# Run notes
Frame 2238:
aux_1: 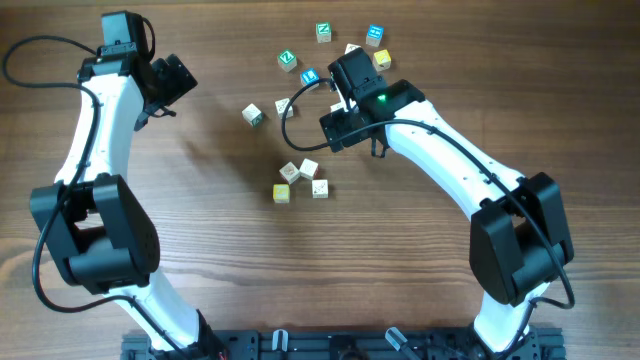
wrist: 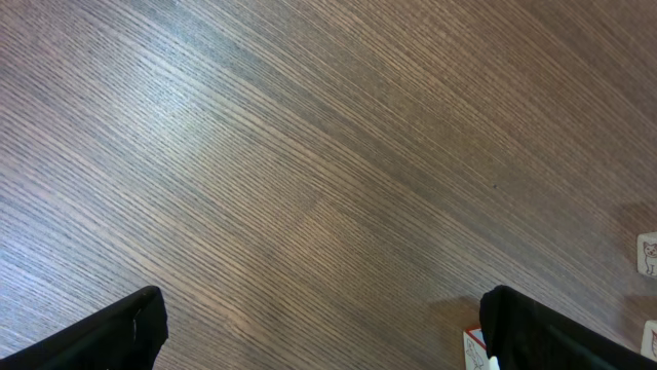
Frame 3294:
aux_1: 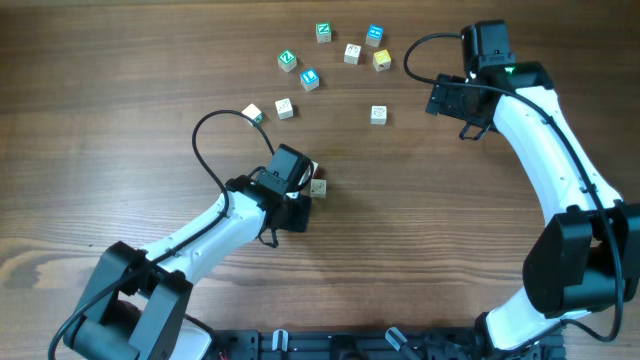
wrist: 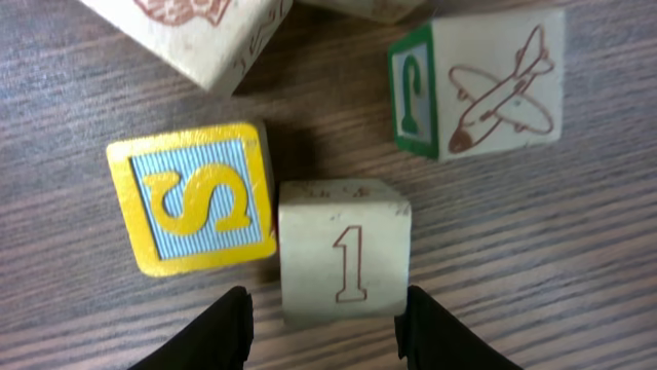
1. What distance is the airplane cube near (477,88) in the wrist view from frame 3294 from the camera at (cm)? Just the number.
7.1
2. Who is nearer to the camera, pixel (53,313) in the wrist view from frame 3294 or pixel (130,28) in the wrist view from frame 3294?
pixel (130,28) in the wrist view from frame 3294
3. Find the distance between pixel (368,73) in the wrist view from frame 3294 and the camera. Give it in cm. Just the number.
9.7
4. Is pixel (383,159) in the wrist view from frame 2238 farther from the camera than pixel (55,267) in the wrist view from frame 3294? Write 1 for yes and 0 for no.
1
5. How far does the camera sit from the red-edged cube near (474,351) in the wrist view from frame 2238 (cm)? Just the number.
21.2
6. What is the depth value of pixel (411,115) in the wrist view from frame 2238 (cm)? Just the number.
21.0
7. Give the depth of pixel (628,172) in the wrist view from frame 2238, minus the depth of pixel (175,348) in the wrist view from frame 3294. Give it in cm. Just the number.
17.6
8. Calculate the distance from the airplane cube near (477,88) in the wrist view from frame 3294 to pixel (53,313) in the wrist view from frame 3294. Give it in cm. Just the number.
13.4
